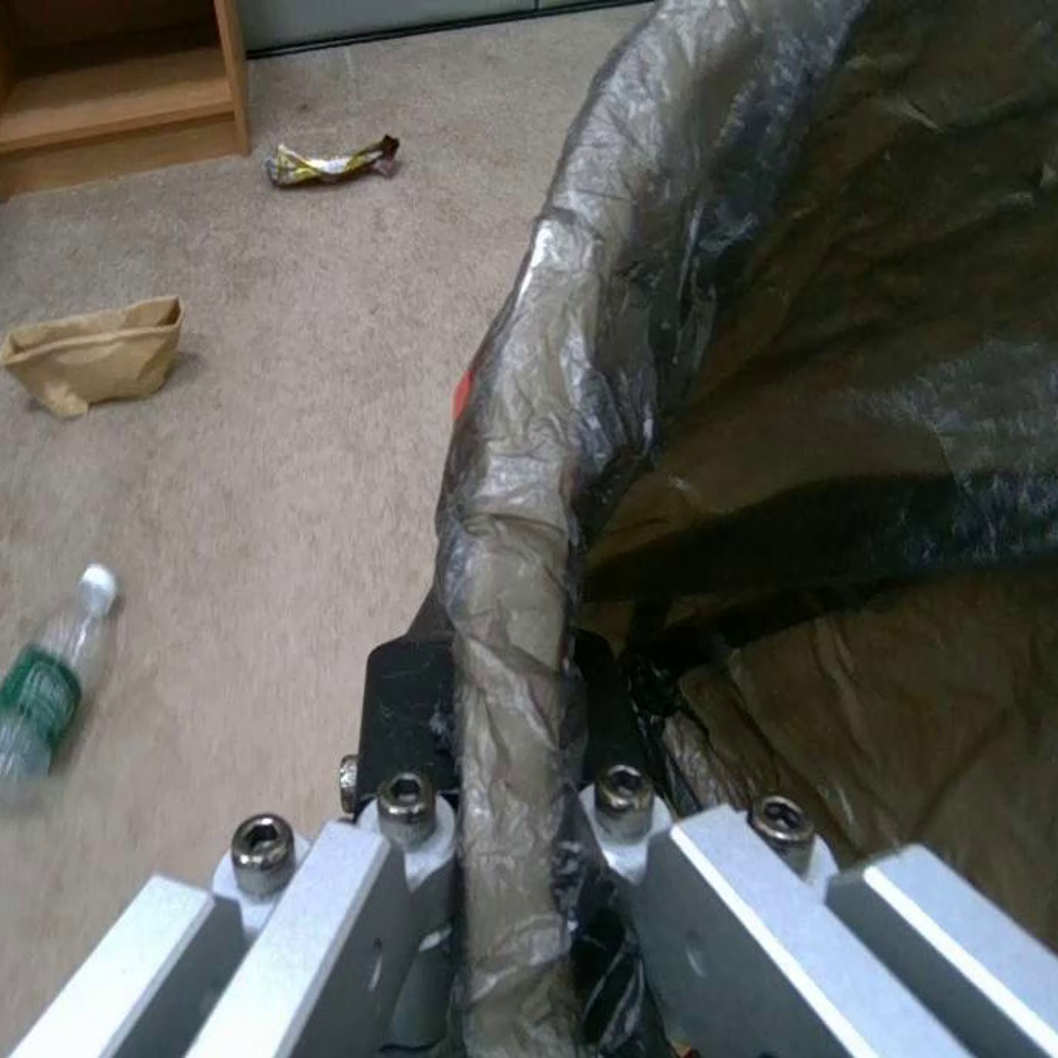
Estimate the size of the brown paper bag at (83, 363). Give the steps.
Physical span: about 16.7 cm
Edges: (17, 377), (176, 345)
Span in pixels = sqrt((176 - 17)^2 + (377 - 345)^2) = 162 px
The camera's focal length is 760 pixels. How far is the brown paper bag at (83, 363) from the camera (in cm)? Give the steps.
Depth = focal length * physical span / span in pixels = 760 * 16.7 / 162 = 78.3 cm
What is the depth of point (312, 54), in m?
1.293
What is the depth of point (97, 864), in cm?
54.8
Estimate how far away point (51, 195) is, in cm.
107.9
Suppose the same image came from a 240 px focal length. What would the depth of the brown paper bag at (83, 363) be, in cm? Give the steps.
Depth = focal length * physical span / span in pixels = 240 * 16.7 / 162 = 24.7 cm
